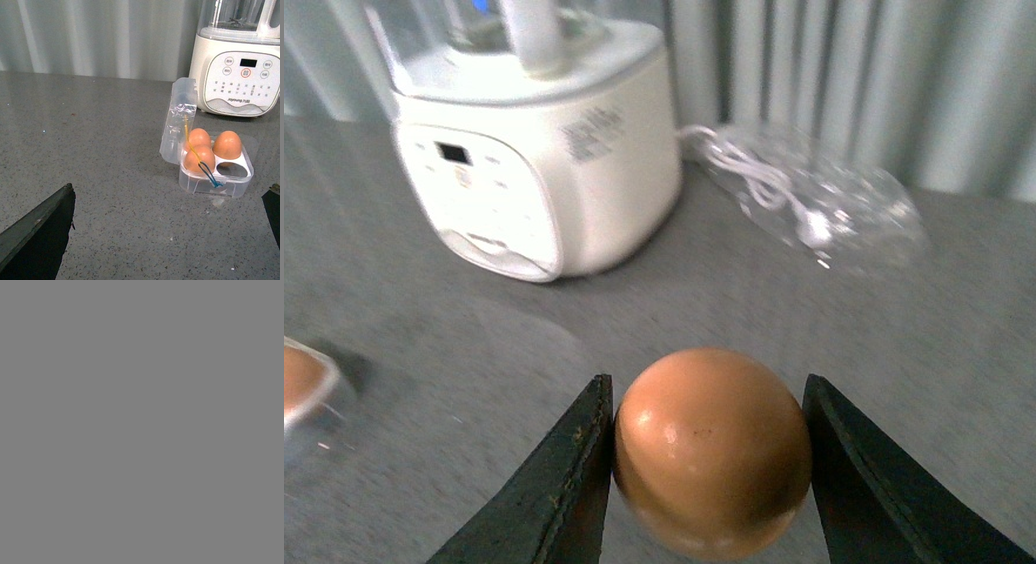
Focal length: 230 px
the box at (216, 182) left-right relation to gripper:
right
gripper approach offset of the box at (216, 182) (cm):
16.2
